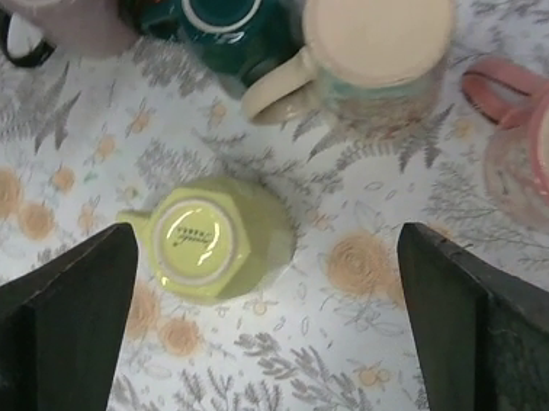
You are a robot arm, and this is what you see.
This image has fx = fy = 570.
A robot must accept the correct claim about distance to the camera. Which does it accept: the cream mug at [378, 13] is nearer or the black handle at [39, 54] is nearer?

the cream mug is nearer

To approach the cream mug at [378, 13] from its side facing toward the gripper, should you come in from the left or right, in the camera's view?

left

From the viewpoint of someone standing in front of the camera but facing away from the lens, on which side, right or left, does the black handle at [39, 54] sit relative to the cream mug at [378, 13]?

left

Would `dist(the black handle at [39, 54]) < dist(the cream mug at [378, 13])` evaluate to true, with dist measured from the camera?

no

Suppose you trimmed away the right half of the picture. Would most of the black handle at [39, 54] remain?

yes

